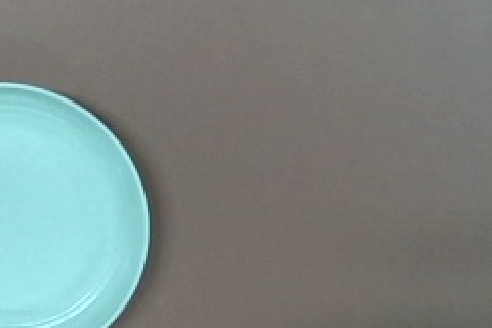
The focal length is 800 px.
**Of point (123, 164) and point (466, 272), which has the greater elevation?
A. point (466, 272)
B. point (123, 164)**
B

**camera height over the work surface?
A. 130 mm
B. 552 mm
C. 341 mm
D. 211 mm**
B

